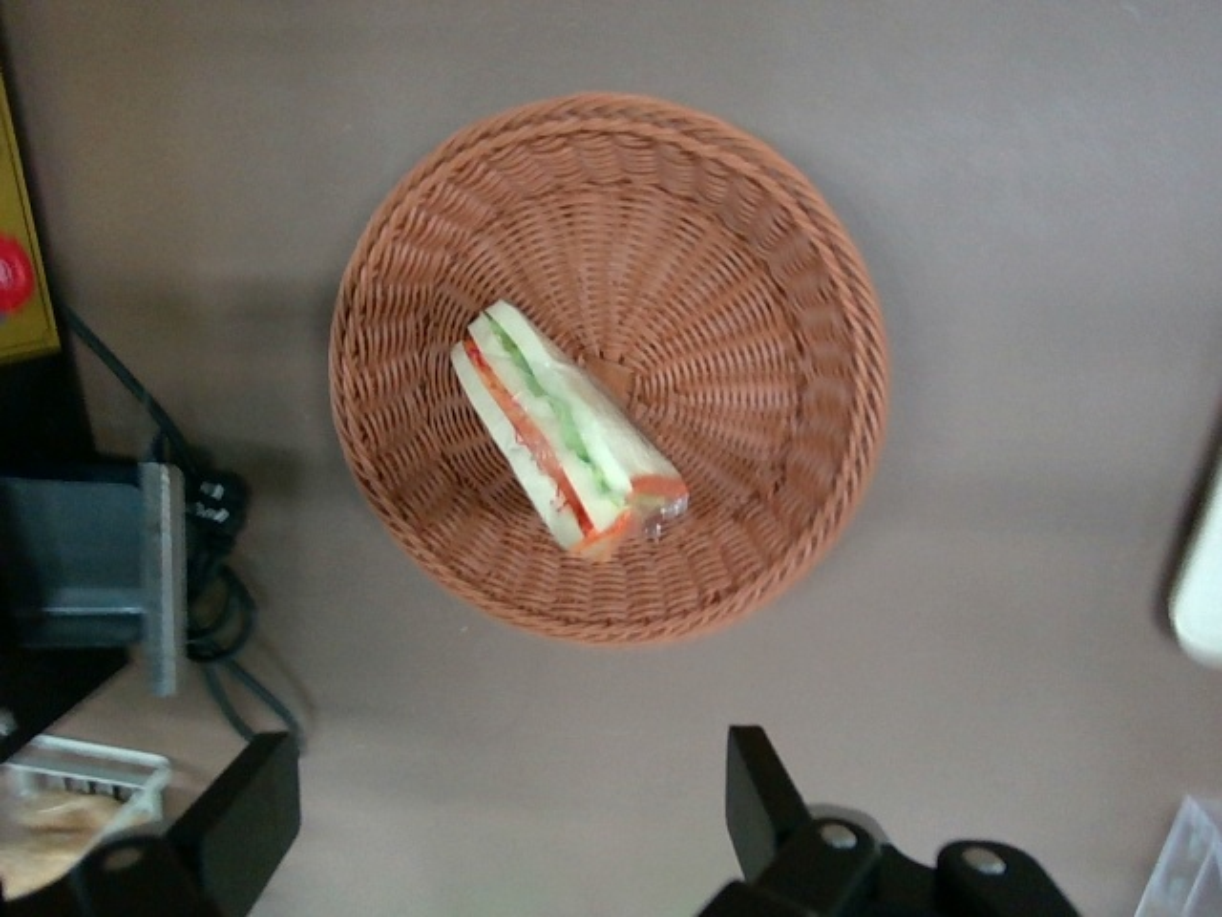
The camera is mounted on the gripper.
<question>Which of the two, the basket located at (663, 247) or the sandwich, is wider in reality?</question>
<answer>the basket</answer>
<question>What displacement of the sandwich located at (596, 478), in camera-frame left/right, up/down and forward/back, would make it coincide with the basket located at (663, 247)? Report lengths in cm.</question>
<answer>right by 3.5 cm / up by 12.6 cm / forward by 5.9 cm</answer>
